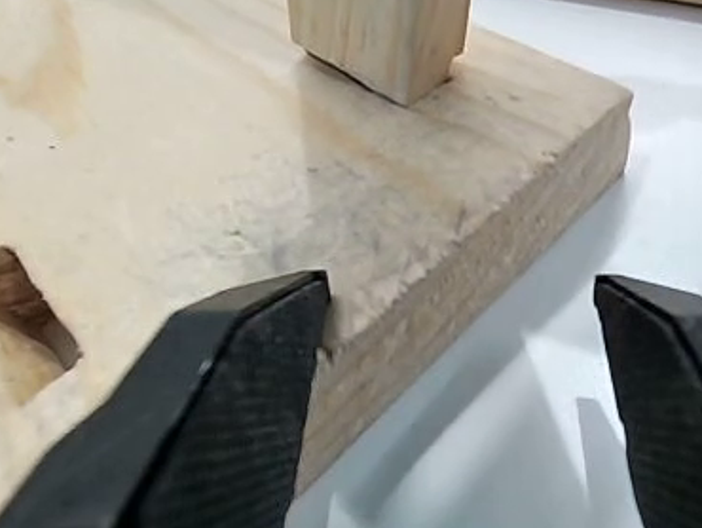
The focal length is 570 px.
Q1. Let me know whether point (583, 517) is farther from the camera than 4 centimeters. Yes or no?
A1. Yes

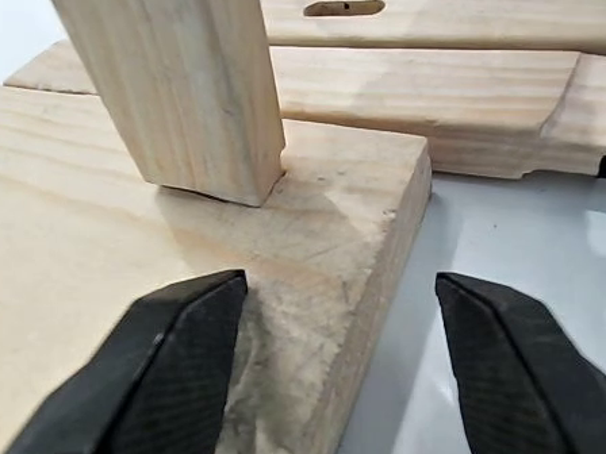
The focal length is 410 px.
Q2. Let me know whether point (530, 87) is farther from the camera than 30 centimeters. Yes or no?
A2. No

